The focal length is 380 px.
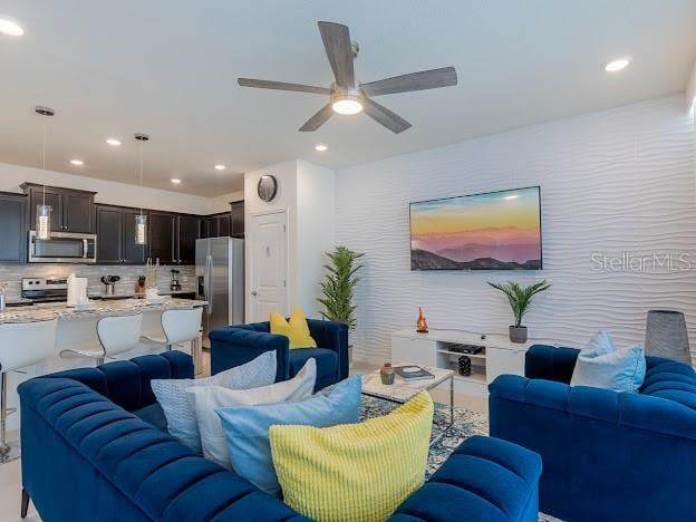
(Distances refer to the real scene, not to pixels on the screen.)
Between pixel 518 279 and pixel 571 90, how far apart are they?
1.82 metres

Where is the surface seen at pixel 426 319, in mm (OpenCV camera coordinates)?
(957, 713, 4629)

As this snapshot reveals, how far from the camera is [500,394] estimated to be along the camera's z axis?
1922 mm

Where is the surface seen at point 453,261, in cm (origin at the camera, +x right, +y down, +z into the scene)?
(121, 1, 437)

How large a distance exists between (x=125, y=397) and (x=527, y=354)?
2538 mm

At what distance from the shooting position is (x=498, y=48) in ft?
8.21

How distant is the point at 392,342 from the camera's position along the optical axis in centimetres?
448

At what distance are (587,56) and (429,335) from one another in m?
2.84

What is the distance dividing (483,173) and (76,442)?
4.13m

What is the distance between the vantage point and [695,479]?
1.48 metres

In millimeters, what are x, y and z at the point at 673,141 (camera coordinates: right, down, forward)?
(2730, -1007, 3193)

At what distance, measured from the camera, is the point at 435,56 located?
2600mm

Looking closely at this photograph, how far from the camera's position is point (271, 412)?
3.50 ft

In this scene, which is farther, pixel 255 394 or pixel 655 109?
pixel 655 109

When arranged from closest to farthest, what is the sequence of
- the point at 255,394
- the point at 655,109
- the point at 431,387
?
1. the point at 255,394
2. the point at 431,387
3. the point at 655,109

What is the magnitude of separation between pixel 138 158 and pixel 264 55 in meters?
3.09

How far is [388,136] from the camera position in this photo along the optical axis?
4137mm

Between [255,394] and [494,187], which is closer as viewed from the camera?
[255,394]

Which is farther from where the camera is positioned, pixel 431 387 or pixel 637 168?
pixel 637 168

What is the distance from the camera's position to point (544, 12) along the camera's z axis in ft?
7.08

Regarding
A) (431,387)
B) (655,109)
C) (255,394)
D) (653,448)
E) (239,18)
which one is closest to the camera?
(255,394)

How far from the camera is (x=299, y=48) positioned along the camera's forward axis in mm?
2473

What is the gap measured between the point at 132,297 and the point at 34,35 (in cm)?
441
